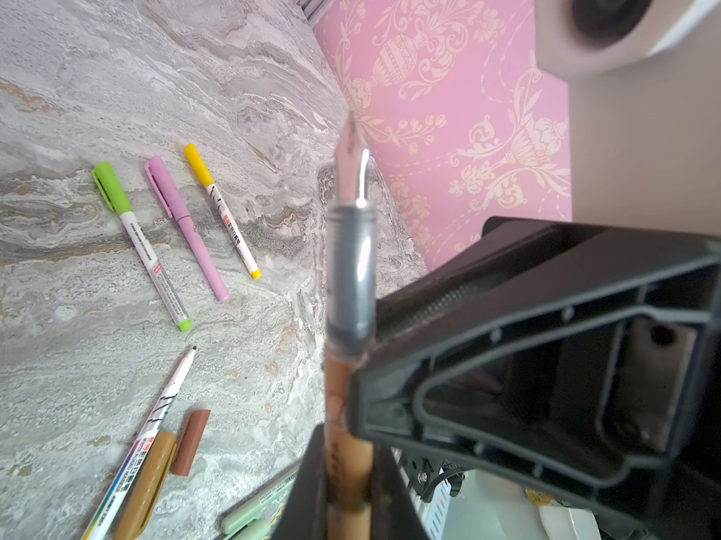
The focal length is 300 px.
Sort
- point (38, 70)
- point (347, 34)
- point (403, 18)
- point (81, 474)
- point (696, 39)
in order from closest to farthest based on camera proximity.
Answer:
point (696, 39)
point (81, 474)
point (38, 70)
point (403, 18)
point (347, 34)

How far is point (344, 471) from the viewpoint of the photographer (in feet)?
0.227

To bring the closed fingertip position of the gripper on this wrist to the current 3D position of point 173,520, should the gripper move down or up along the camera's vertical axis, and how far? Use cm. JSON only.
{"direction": "down", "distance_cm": 11.2}

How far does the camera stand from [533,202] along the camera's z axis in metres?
0.610

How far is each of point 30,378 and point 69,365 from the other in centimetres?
1.8

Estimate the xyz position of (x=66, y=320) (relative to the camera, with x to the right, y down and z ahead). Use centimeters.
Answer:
(-19.6, 3.2, 19.6)

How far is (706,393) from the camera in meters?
0.070

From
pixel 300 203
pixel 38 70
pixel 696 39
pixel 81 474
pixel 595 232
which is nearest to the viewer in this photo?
pixel 696 39

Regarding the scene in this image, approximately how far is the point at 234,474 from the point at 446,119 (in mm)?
653

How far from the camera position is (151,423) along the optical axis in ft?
0.684

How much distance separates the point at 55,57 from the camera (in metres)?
0.239

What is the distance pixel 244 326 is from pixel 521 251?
0.266 meters

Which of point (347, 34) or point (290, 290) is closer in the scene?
point (290, 290)

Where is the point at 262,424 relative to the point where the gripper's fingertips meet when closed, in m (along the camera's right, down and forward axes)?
(-0.086, 0.083, 0.184)

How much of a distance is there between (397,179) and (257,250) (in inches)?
18.24

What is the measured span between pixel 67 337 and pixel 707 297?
0.296 metres

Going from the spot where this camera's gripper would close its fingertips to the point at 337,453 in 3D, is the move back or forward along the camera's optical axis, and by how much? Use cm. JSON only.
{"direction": "back", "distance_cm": 2.6}

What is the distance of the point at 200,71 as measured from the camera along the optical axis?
35.6 centimetres

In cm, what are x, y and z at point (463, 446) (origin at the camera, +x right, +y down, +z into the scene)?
(2.3, 3.8, 7.1)

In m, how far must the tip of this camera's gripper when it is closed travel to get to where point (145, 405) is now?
0.198

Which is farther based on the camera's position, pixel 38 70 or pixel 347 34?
pixel 347 34

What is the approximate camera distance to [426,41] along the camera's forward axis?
1.976 ft

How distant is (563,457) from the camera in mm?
74

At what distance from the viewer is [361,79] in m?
0.678

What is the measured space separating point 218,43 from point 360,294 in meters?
0.480

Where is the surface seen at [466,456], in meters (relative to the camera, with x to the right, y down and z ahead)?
(0.024, 0.039, 0.069)

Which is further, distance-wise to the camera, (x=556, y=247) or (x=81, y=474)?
(x=81, y=474)
